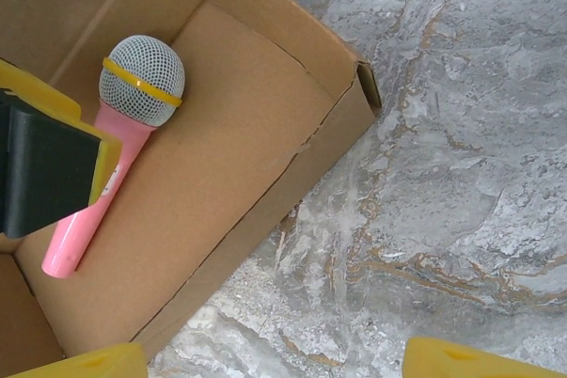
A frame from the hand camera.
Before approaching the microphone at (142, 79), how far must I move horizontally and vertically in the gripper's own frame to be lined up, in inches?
3.0in left / 2.1in up.
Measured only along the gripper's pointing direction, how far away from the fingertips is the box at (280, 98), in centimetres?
Approximately 17.2cm.
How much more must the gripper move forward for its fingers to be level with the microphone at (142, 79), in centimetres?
Approximately 16.3cm.
